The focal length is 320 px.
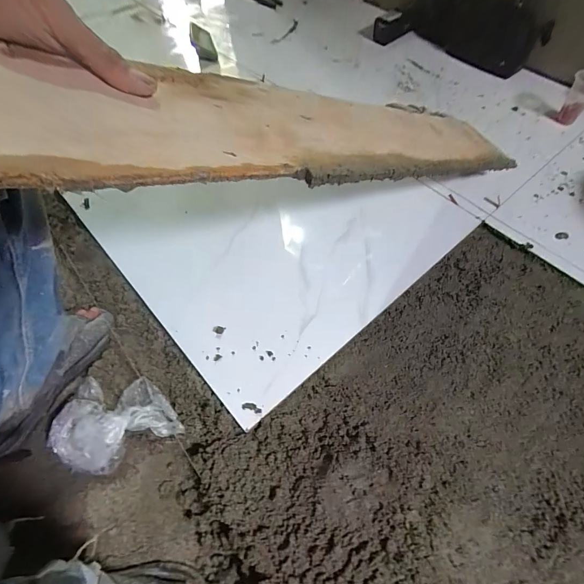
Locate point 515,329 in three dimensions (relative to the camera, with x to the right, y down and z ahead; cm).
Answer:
(38.2, 6.5, 50.8)

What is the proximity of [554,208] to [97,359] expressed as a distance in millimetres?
909

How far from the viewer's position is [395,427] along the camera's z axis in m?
0.445

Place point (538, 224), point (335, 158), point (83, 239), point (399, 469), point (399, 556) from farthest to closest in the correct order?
point (83, 239), point (538, 224), point (399, 469), point (399, 556), point (335, 158)

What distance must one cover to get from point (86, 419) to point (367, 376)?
428 mm

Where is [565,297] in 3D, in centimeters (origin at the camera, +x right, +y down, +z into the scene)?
(48.8, 1.2, 52.7)

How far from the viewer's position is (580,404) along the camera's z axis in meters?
0.435

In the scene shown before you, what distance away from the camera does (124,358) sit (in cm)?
56.3

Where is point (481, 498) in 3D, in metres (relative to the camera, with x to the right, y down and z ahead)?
(0.254, 0.276, 0.385)

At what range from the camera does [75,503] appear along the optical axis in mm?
454

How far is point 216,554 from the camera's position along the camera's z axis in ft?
1.352

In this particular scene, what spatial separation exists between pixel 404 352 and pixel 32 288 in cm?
52.1

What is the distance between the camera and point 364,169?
1.073 feet

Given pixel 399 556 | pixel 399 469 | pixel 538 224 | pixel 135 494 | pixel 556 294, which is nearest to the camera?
pixel 399 556

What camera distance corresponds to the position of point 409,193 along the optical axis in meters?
0.660

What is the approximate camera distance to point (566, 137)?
707 millimetres

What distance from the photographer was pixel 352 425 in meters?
0.450

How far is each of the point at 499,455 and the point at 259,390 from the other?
1.174 ft

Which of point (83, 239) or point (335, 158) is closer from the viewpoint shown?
point (335, 158)

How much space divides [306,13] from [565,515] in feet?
4.662

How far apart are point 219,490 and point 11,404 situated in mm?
316

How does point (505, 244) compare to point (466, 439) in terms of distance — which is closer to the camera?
point (466, 439)

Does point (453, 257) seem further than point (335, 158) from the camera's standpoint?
Yes
